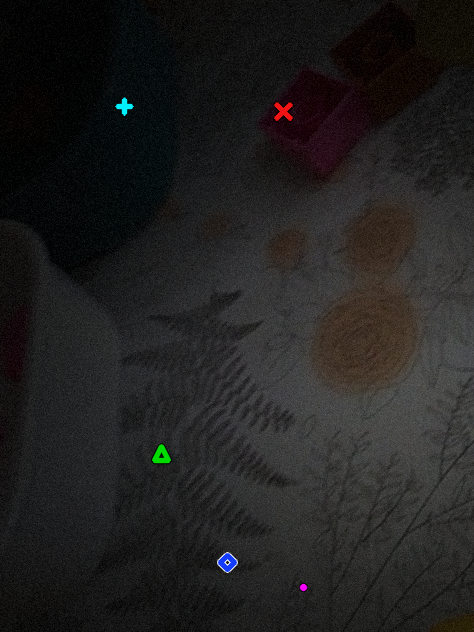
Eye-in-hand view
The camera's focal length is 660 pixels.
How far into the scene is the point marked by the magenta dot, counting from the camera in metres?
0.206

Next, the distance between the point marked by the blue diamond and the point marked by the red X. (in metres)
0.180

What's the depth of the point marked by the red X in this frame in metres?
0.275

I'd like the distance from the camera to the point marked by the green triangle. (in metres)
0.260

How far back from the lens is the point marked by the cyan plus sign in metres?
0.280

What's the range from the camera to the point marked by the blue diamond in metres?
0.224

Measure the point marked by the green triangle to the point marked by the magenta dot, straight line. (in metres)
0.081

